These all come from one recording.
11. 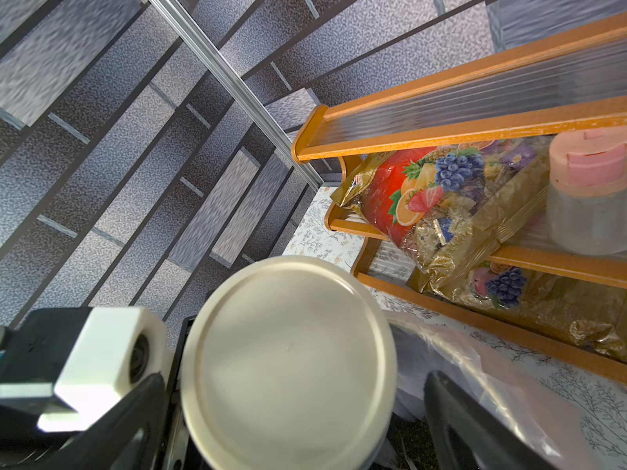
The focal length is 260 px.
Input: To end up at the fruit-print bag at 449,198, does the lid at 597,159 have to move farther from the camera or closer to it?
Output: farther
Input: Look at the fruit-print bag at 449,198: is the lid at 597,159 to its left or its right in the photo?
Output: right
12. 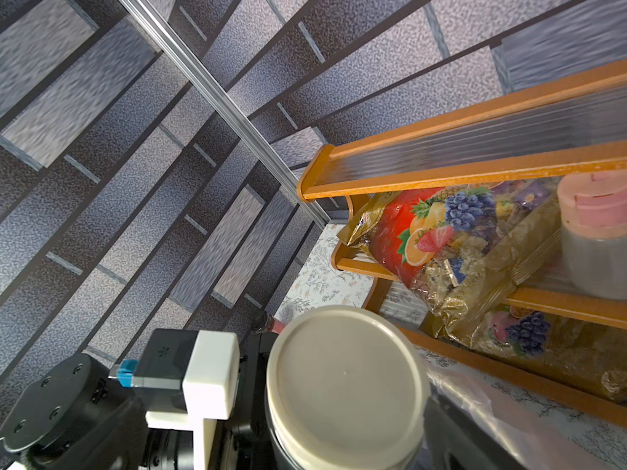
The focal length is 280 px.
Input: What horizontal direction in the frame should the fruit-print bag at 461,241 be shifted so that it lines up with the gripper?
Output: left
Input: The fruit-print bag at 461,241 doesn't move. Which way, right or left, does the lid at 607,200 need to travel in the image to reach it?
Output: left
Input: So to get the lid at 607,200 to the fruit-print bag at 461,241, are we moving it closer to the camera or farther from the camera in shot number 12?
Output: farther
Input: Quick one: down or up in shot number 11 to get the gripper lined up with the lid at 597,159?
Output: up
